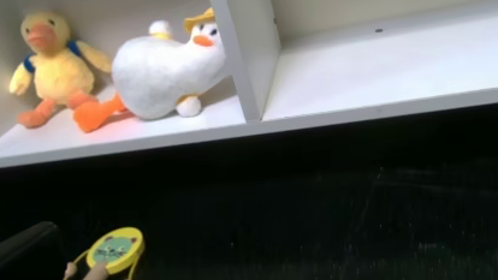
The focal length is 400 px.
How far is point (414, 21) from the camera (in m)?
0.430
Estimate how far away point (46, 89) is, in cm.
45.0
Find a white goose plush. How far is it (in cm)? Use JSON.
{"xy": [166, 71], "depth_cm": 34.3}
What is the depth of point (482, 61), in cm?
31.5
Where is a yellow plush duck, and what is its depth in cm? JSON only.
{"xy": [57, 65], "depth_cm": 45.0}
